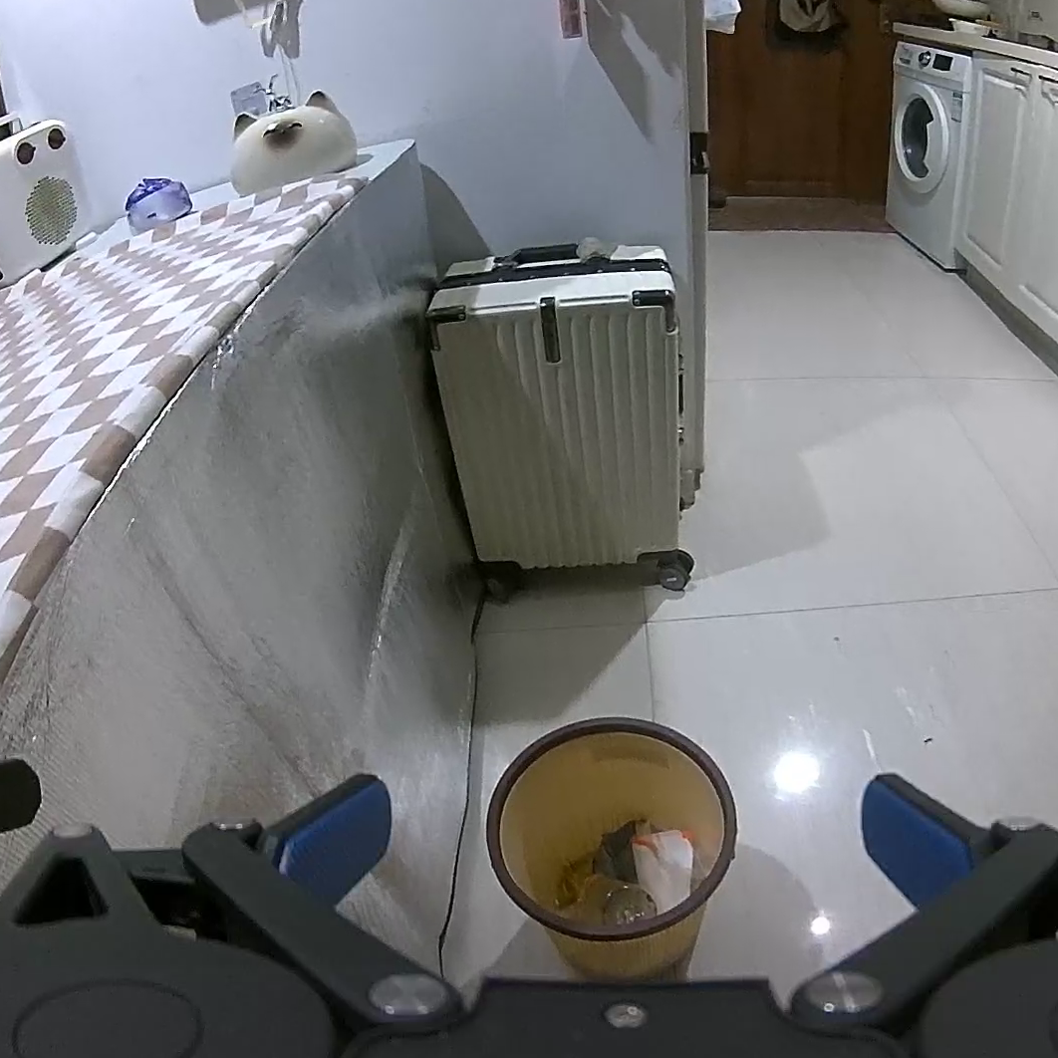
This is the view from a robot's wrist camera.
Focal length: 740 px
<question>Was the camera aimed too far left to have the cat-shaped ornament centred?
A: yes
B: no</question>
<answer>B: no</answer>
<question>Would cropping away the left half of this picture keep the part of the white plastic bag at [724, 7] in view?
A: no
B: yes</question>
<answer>B: yes</answer>
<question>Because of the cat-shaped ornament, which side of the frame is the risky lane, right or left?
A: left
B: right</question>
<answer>A: left</answer>
